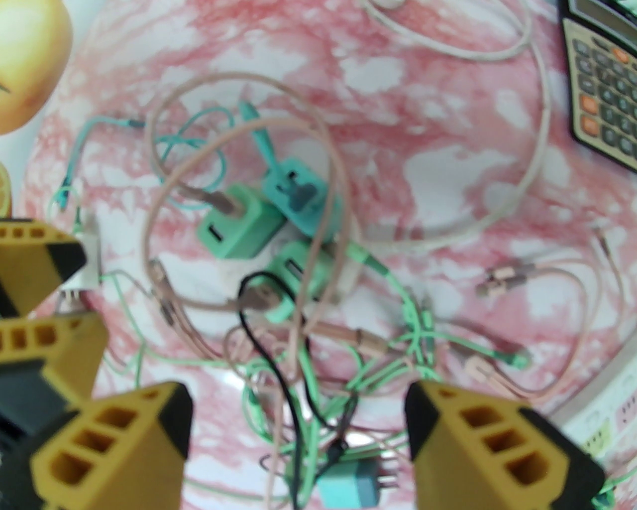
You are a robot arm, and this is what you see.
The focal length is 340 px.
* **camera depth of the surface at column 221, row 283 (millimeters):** 260
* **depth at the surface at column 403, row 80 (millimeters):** 223
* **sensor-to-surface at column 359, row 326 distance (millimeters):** 225
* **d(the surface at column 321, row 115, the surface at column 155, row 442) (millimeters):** 236
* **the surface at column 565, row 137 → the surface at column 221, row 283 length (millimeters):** 302
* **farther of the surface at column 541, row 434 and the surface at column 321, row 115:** surface at column 321, row 115
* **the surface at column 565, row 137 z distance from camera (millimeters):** 179
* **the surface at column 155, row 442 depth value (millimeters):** 65
